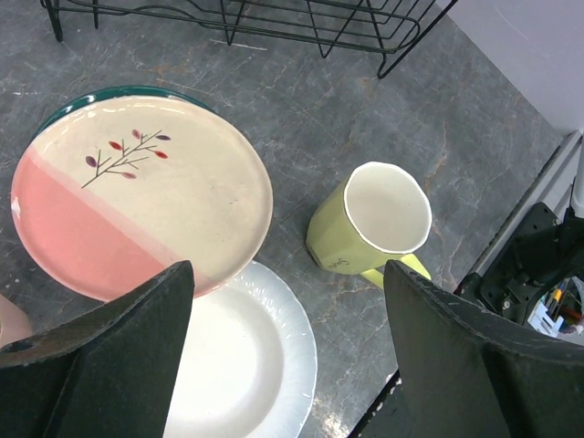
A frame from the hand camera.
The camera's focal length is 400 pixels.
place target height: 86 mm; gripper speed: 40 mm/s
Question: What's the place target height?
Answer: 86 mm

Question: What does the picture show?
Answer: A gripper's dark fingers reach over a grey surface with plates, a green mug and part of a black wire rack.

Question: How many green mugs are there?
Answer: There is one green mug.

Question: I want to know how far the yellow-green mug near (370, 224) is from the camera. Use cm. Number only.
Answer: 36.9

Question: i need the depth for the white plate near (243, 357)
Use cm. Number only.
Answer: 34.2

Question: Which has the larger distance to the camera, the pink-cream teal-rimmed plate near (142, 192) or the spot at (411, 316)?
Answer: pink-cream teal-rimmed plate near (142, 192)

